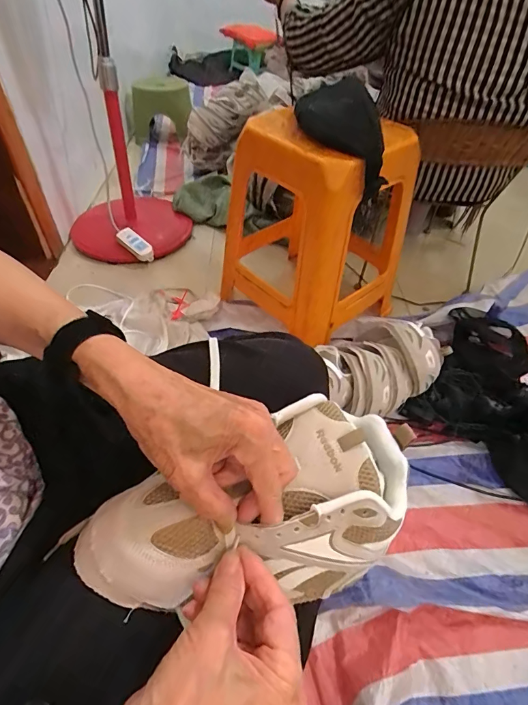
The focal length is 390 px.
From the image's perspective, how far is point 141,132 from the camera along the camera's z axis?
171.7 cm

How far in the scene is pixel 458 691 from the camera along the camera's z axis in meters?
0.555

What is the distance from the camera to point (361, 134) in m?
0.749

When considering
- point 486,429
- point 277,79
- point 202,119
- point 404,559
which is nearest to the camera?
point 404,559

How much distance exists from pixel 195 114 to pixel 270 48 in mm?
996

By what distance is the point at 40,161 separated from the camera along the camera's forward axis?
1.114 m

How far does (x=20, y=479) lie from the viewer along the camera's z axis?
0.304 meters

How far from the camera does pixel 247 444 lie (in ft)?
0.825

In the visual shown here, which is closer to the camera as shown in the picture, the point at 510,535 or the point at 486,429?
the point at 510,535

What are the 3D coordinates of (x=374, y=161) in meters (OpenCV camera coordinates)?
(0.212, -0.364, 0.751)

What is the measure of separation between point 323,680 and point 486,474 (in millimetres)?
497

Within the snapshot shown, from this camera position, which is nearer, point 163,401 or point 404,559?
point 163,401

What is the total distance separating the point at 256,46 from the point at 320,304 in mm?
1892

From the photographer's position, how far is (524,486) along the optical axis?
31.17 inches

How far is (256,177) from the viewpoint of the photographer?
4.048ft

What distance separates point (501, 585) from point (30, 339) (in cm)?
78.6

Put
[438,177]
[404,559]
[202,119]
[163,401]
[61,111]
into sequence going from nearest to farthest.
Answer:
[163,401], [404,559], [438,177], [61,111], [202,119]

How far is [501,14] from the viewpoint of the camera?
0.701 meters

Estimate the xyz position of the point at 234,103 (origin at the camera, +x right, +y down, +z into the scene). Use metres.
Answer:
(-0.103, -0.861, 1.362)

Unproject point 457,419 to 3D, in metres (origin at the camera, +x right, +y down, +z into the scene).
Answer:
(0.413, 0.142, 0.840)

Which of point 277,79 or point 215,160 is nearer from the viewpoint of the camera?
point 215,160

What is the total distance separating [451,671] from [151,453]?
2.024 feet

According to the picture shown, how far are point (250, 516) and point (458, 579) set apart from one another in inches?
22.94
